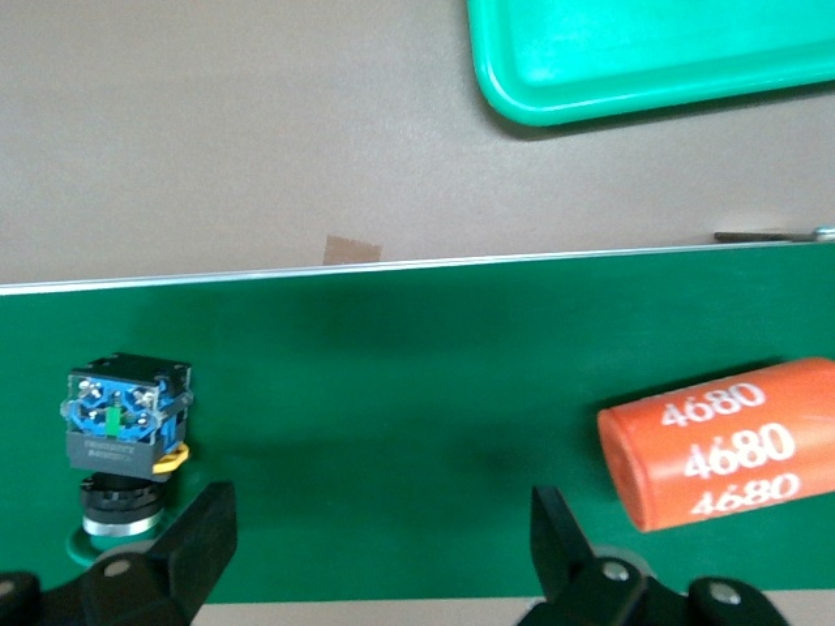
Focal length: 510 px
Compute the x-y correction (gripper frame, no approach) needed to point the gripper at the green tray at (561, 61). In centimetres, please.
right: 8.0 cm / up: 17.2 cm
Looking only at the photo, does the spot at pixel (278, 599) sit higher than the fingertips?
no
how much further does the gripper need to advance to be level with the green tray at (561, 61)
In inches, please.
3.9 in
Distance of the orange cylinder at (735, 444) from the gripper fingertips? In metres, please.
0.119 m
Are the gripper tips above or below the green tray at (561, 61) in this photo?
below
